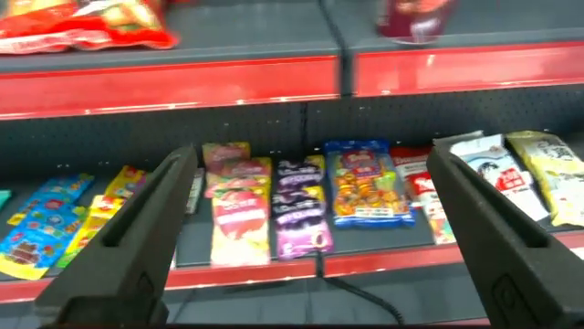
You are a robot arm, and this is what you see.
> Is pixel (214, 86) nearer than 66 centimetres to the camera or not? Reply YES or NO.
YES
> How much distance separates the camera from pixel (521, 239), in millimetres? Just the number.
84
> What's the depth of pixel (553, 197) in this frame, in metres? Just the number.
0.646
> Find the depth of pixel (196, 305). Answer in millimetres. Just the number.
887
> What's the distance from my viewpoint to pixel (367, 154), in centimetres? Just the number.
70.7
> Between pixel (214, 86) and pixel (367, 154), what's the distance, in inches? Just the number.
19.6
